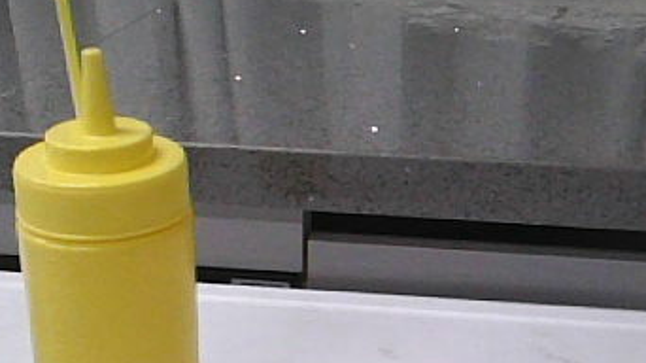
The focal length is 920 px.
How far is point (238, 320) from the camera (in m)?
0.55
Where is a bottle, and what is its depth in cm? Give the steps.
Position in the image: (108, 348)
Endpoints: (25, 276), (196, 258)
Size in the image = √((196 − 25)² + (276 − 258)²) = 172 px
True size ≈ 5.9 cm
Depth = focal length × true size / size in the image = 920 × 5.9 / 172 = 31.6 cm
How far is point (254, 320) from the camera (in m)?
0.55
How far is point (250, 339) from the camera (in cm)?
53.0
